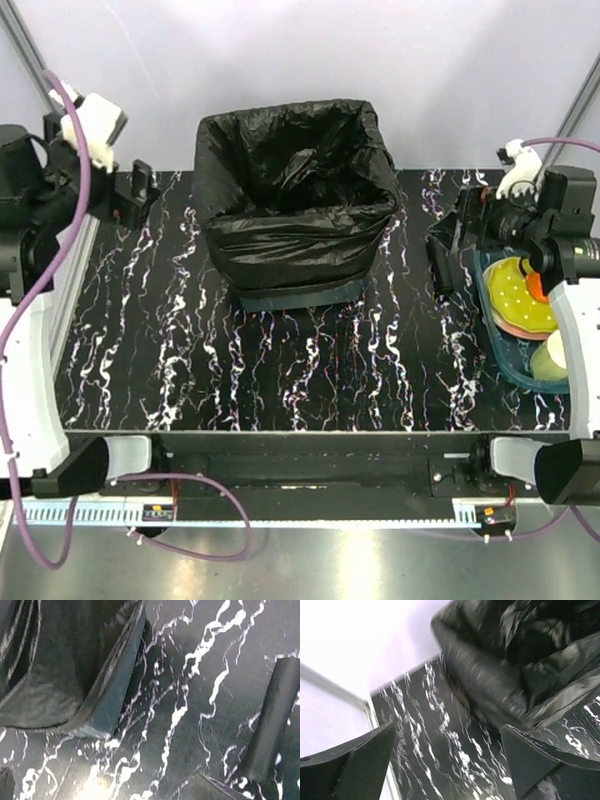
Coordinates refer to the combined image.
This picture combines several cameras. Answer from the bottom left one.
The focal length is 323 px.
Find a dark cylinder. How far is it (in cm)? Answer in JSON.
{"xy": [272, 718], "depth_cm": 38.2}
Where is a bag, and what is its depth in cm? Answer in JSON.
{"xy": [2, 635], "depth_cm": 18.1}
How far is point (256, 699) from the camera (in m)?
0.42
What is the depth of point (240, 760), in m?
0.41
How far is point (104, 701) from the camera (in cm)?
38.0
